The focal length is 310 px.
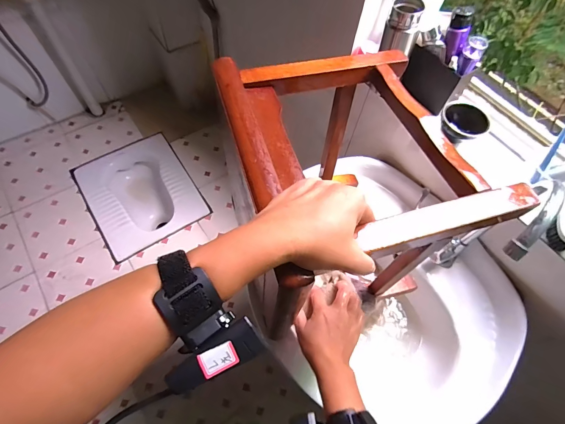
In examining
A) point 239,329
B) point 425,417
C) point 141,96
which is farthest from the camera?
point 141,96

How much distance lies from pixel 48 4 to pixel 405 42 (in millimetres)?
1308

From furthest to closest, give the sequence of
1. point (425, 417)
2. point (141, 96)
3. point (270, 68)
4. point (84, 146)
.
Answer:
1. point (141, 96)
2. point (84, 146)
3. point (425, 417)
4. point (270, 68)

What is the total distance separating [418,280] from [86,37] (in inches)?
63.33

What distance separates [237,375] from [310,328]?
912mm

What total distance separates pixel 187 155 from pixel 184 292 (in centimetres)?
137.4

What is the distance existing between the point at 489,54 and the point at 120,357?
270.8cm

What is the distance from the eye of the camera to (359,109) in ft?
2.46

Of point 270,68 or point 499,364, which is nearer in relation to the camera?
point 270,68

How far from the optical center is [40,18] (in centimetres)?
116.2

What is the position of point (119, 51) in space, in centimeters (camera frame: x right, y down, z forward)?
(-78.0, -77.0, 150.1)

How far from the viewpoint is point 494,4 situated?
79.11 inches

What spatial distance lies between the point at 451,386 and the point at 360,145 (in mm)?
550

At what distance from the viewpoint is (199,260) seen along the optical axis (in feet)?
0.70

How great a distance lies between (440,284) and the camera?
628 millimetres

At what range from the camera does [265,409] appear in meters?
1.17

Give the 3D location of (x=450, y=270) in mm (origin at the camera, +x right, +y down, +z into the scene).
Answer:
(346, 121, 646)

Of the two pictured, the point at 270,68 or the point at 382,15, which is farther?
the point at 382,15

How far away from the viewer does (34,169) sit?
1351 millimetres

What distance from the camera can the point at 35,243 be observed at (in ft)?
3.90

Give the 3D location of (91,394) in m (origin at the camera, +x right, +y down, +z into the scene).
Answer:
(-0.111, 0.106, 0.183)

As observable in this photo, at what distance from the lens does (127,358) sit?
0.19 metres

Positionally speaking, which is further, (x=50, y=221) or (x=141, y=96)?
(x=141, y=96)
